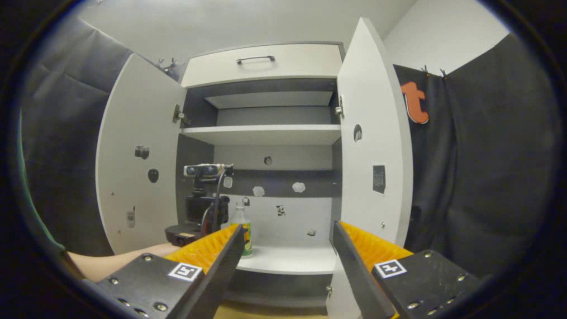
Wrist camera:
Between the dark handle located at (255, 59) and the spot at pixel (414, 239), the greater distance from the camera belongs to the spot at pixel (414, 239).
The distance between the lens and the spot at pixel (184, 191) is 49.8 cm.
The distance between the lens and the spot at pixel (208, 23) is 131.4 cm.
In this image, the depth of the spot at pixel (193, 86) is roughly 45.2 cm.
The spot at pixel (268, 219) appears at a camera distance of 69.3 cm.
